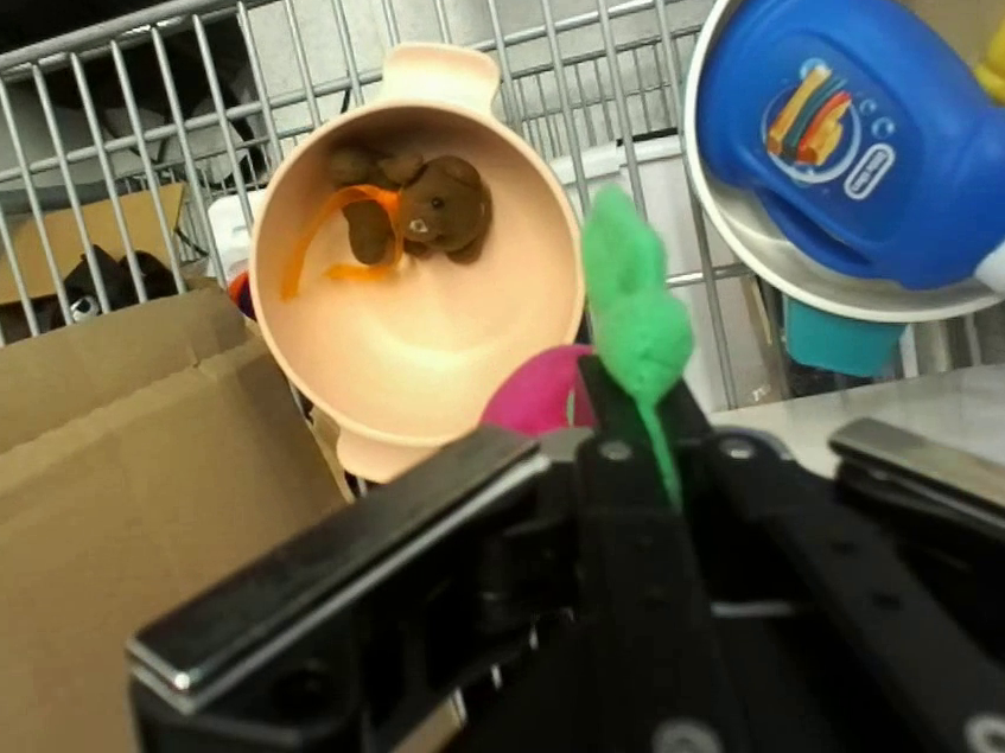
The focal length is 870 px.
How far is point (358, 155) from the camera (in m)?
0.31
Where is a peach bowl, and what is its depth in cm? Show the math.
Pixel: (419, 357)
Edges: (266, 340), (548, 170)
Size in the image = √((548 − 266)² + (340 − 170)²) = 329 px
Actual size ≈ 11.9 cm
Distance = focal length × actual size / size in the image = 870 × 11.9 / 329 = 31.5 cm
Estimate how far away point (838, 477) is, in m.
0.12
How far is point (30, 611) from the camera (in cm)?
23.4
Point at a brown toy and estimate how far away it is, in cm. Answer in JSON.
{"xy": [449, 209], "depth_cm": 30.9}
